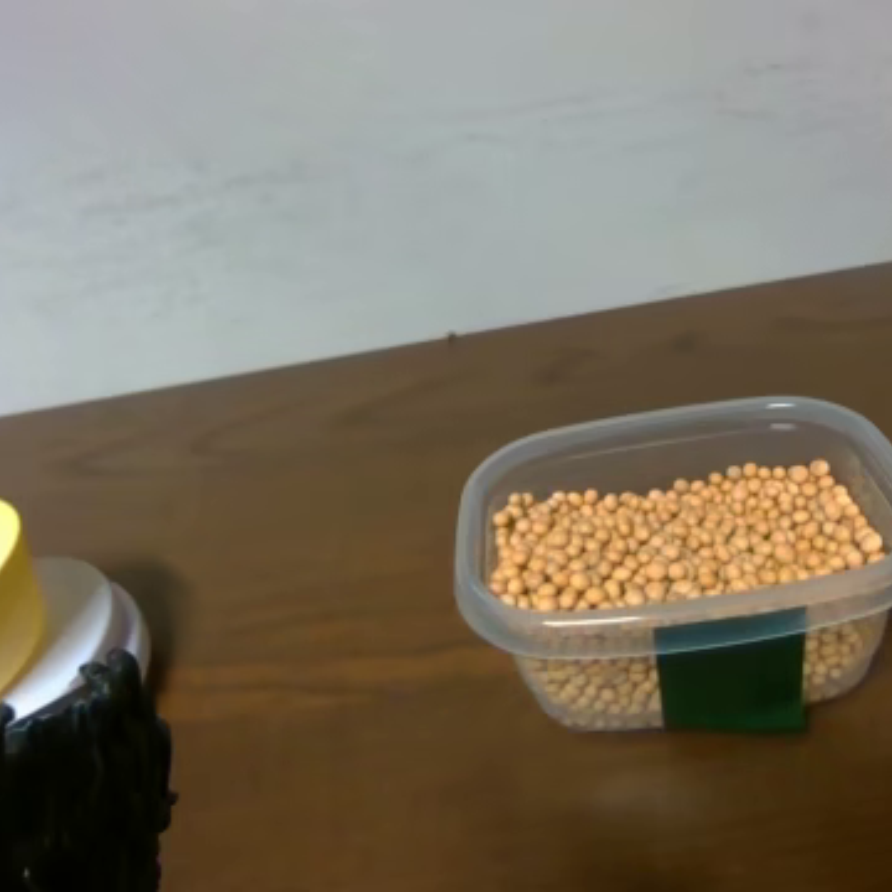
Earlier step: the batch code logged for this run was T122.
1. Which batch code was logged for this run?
The batch code logged was T122.
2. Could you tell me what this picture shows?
An open clear plastic container of small round tan beans sits on a brown wood-grain surface, with a pale wall behind it and part of a yellow and white object and a black textured shape at the left edge.
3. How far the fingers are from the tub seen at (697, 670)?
17.4 cm
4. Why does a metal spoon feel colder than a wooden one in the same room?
Metal conducts heat away from your hand faster than wood does.
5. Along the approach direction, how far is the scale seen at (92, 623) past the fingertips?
20.0 cm
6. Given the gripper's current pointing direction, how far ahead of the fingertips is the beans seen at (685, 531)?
18.6 cm
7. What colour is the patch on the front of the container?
Dark green
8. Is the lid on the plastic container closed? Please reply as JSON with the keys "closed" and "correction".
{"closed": false, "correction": "The container is open at the top, with no lid on it."}
